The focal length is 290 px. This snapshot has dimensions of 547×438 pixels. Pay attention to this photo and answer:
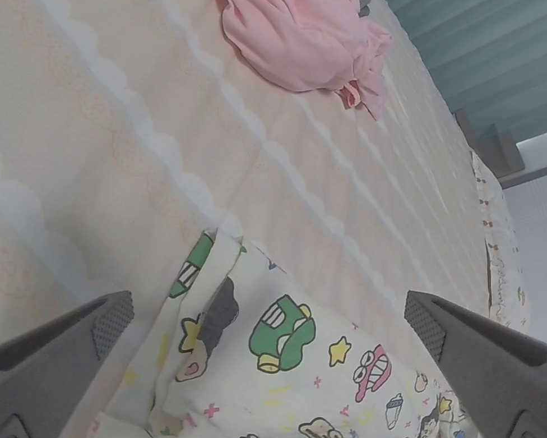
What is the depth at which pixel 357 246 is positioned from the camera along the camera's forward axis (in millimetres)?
277

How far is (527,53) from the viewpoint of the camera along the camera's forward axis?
1.026 m

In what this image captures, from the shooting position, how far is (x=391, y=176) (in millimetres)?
381

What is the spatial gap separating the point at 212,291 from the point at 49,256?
0.079 metres

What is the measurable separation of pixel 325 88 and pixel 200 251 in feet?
0.790

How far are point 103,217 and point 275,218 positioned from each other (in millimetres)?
115

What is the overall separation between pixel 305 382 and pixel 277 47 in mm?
240

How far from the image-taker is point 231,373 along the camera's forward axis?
149mm

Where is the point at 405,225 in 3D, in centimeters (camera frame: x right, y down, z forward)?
(17.7, 1.4, 37.7)

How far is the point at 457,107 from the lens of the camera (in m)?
1.433

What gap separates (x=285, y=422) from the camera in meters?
0.164

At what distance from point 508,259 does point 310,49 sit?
1002 millimetres

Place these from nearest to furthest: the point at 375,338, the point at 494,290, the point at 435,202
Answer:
the point at 375,338, the point at 435,202, the point at 494,290

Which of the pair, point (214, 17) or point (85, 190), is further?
point (214, 17)

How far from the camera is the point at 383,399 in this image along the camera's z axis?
24.3 cm

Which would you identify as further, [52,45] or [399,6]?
[399,6]

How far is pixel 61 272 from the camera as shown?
0.347 feet

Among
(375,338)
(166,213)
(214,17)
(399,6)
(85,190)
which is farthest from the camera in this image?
(399,6)

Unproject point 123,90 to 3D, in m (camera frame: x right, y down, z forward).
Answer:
(-0.084, -0.068, 0.138)

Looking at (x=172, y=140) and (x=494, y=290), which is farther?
(x=494, y=290)

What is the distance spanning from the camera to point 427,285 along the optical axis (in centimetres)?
39.6

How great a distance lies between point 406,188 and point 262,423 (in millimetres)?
365

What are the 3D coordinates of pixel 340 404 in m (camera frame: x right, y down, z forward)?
(0.050, 0.143, 0.207)
